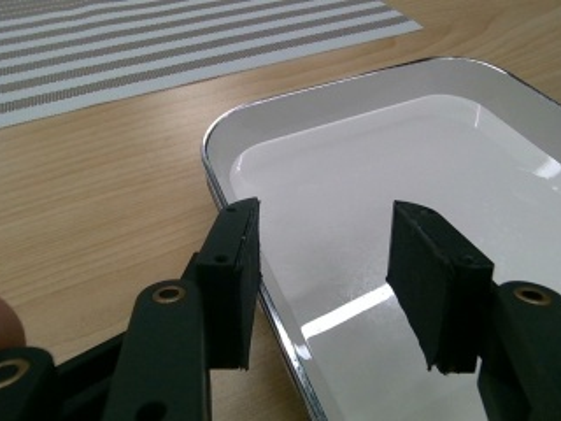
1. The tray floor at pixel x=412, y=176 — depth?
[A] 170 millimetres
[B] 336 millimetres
A
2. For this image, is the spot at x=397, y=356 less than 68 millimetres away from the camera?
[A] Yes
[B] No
B
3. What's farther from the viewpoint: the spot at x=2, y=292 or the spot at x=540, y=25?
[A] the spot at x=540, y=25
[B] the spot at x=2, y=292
A
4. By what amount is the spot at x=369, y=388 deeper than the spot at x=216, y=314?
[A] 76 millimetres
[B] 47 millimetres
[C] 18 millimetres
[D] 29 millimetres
B
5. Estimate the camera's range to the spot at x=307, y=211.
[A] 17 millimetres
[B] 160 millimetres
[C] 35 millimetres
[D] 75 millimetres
B
